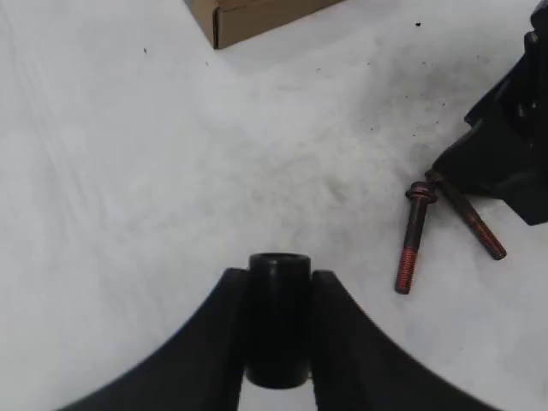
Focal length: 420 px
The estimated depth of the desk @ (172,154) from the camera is 27.9cm.
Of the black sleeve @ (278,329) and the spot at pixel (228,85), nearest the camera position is the black sleeve @ (278,329).
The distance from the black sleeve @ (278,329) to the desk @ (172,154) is 19.4cm.
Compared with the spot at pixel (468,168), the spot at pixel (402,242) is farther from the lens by 5.4cm.
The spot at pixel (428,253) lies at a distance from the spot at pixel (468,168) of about 7.6cm.
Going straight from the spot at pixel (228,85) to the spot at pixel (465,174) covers 16.8cm.
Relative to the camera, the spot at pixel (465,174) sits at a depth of 23.3cm.
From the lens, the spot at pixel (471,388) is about 25.5cm away.
